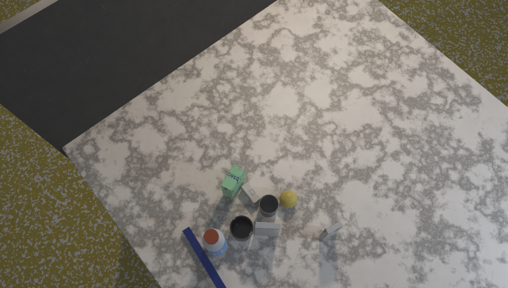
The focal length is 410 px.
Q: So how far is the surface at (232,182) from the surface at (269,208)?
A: 125mm
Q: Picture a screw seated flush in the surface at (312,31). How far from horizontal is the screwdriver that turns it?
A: 90 deg
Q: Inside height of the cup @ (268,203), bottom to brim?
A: 48mm
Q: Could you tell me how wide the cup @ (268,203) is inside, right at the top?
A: 44mm
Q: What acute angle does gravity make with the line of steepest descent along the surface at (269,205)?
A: 90 deg
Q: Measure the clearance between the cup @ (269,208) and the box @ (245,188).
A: 5mm
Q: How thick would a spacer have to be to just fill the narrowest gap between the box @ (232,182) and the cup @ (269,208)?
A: 65mm
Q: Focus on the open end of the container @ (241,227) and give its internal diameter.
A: 48mm
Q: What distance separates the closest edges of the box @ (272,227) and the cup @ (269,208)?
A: 29mm
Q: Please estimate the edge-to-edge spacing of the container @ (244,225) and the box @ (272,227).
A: 5mm
